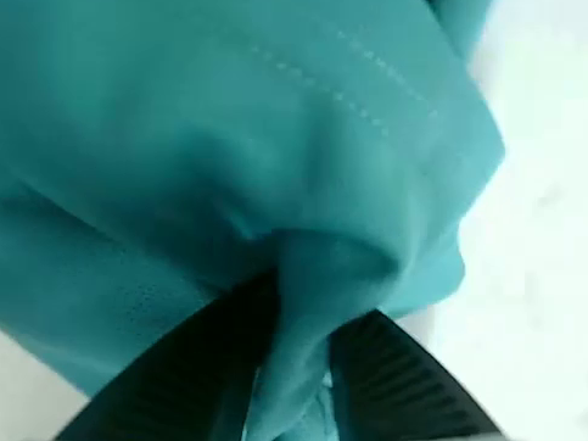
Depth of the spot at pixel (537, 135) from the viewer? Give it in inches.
4.6 in.

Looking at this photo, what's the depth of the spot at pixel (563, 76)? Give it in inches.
4.4 in.

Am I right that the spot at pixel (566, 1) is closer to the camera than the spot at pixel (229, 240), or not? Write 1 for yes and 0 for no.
1

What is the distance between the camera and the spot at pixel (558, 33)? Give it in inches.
4.2 in.

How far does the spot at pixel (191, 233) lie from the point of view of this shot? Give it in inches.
5.0 in.

